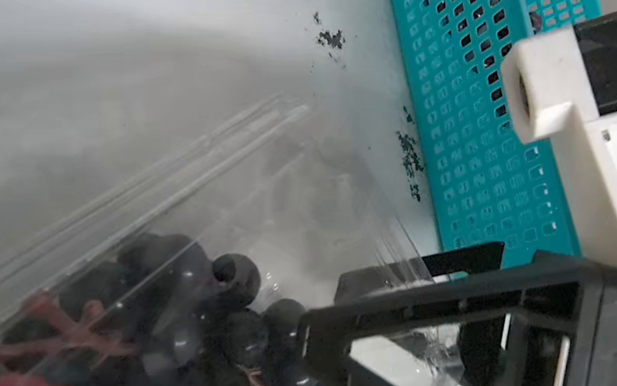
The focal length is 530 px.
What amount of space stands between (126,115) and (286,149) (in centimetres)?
8.3

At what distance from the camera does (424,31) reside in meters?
0.376

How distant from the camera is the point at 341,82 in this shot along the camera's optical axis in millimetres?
338

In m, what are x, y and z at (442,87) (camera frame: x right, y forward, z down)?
(0.093, 0.359, -0.067)

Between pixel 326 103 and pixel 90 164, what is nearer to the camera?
pixel 90 164

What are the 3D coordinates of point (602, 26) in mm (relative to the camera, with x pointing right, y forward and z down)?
(98, 168, -52)

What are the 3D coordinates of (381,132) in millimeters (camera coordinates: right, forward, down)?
(51, 354, -37)

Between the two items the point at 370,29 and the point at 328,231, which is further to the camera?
the point at 370,29

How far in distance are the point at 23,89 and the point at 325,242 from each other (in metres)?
0.144

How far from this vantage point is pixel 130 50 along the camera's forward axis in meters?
0.238

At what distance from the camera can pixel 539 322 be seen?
12.2cm

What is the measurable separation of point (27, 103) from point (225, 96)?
0.285 feet

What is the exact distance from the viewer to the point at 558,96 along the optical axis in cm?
16.8

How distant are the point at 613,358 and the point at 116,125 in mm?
190

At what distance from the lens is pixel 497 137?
0.316 m

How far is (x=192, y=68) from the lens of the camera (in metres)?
0.258

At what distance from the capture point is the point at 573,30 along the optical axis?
0.170m

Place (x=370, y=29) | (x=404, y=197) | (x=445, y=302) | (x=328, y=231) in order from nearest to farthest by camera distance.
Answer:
(x=445, y=302), (x=328, y=231), (x=404, y=197), (x=370, y=29)

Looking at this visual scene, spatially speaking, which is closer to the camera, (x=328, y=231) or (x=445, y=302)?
(x=445, y=302)

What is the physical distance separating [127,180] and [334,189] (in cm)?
11.8

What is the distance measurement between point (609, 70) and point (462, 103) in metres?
0.178

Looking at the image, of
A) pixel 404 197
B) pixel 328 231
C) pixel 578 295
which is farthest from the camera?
pixel 404 197

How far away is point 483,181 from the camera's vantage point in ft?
1.072
